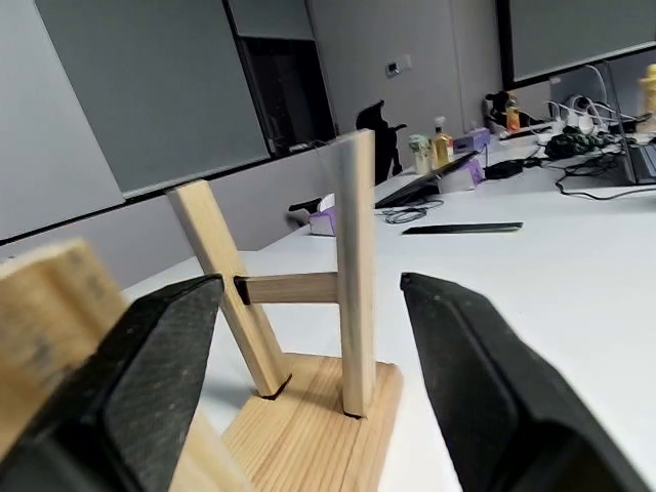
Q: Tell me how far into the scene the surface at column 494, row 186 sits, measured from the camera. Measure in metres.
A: about 0.825 metres
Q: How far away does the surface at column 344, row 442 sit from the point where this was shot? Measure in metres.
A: about 0.229 metres
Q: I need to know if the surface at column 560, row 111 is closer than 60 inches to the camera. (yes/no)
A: yes
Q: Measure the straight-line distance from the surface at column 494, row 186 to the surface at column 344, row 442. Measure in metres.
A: about 0.814 metres
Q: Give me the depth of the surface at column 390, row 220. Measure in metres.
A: about 0.775 metres
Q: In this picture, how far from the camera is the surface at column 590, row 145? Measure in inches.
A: about 33.6 inches
